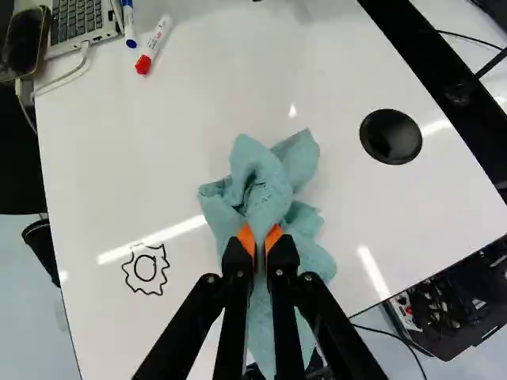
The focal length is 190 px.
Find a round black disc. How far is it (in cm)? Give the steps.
Position in the image: (391, 135)
Edges: (368, 114), (413, 159)
Span in the image = sqrt((413 - 368)**2 + (159 - 114)**2) = 64 px
Physical span ~ 9.1 cm
Distance from the camera = focal length * physical span / span in the image = 190 * 9.1 / 64 = 27.0 cm
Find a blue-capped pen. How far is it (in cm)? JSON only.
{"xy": [130, 24], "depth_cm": 32.3}
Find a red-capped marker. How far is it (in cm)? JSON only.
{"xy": [154, 45], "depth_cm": 31.1}
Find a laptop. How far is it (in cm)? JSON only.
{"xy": [78, 20], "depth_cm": 33.2}
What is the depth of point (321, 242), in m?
0.246
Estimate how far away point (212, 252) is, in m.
0.249
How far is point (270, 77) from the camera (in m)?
0.305
